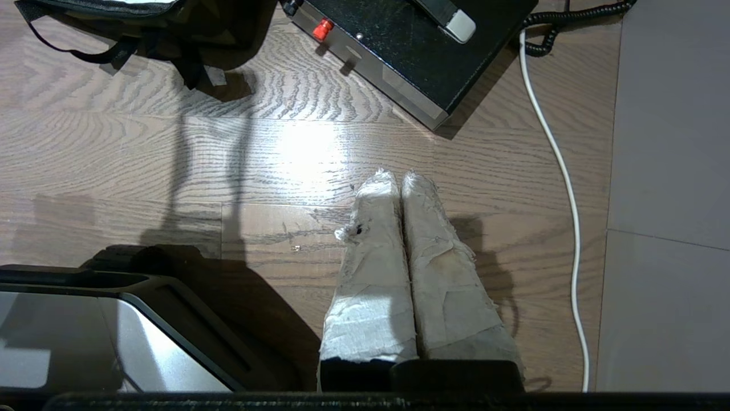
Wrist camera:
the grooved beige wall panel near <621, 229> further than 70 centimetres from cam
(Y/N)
No grooved beige wall panel visible.
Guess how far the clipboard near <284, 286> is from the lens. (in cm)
Not in view.
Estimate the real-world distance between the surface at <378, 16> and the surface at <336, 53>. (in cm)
12.6 centimetres.
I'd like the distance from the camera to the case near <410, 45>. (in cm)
41.6 centimetres.
